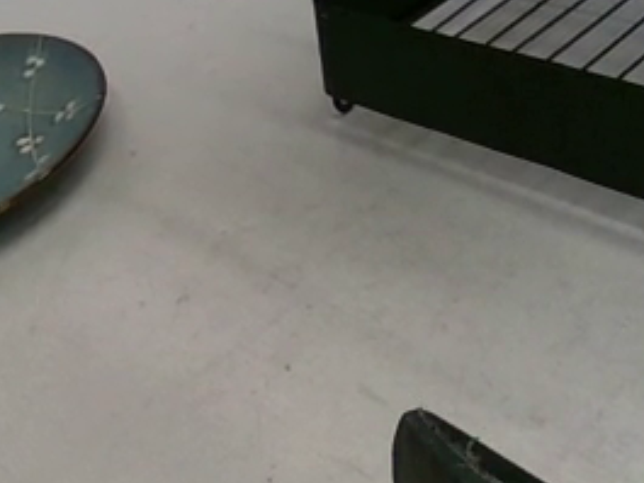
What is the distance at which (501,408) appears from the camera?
0.35 metres

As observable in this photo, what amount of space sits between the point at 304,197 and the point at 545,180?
109 millimetres

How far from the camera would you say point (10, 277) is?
0.45m

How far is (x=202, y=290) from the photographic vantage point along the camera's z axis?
0.43 metres

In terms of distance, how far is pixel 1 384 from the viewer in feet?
1.30

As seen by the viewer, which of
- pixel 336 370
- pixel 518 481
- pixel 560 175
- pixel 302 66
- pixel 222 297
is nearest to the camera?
pixel 518 481

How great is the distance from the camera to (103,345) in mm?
407

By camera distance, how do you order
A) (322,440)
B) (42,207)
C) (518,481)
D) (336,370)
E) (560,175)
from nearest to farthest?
(518,481) < (322,440) < (336,370) < (560,175) < (42,207)

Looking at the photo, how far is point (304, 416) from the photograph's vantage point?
14.34 inches

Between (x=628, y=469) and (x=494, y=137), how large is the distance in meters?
0.16

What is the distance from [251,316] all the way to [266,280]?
2.3cm

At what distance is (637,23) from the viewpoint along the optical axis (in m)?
0.51

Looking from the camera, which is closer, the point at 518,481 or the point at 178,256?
the point at 518,481

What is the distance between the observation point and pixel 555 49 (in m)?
0.52

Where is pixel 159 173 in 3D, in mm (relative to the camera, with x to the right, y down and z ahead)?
(-86, -36, 500)

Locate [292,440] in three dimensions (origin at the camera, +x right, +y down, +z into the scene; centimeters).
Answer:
(-1.1, 7.5, 35.5)

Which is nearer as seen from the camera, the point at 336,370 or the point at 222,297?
the point at 336,370

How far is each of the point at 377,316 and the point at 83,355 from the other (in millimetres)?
127

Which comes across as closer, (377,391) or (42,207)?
(377,391)

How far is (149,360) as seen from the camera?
1.303ft

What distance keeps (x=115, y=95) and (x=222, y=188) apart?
0.13m

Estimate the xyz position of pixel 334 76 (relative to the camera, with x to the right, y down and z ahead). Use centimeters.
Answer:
(0.4, -8.1, 48.6)

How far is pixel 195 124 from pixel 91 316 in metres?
0.15
